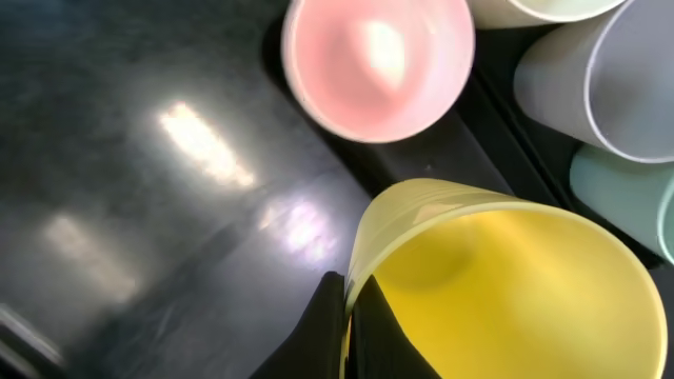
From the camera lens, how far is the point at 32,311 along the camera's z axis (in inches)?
10.34

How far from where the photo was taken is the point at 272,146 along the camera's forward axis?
0.791ft

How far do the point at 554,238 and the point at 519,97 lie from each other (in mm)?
141

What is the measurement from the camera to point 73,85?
0.23m

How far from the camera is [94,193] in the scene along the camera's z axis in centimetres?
24.3

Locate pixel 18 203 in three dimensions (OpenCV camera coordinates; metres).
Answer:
(-0.224, 0.010, 0.242)

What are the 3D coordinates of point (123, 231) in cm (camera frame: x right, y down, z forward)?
(-15.3, 3.0, 25.1)

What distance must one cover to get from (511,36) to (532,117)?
0.05 meters

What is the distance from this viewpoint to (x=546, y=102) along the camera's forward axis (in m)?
0.19

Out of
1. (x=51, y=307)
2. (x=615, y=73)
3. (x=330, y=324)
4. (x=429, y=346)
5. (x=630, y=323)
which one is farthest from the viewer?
(x=51, y=307)

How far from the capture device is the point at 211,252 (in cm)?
25.8

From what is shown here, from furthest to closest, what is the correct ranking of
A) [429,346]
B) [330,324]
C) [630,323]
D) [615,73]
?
[615,73], [429,346], [630,323], [330,324]

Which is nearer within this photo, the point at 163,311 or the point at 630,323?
the point at 630,323

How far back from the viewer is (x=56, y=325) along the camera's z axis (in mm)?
267

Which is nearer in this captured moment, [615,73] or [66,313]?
[615,73]

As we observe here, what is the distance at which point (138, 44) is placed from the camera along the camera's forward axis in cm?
22.1

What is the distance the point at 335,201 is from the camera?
0.25m

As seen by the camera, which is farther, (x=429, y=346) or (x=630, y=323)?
(x=429, y=346)

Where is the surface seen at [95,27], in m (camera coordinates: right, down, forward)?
(-0.152, -0.105, 0.217)

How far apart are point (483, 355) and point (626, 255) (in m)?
0.07

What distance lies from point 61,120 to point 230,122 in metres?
0.11

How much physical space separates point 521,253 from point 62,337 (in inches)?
13.12

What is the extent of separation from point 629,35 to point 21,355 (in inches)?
19.14
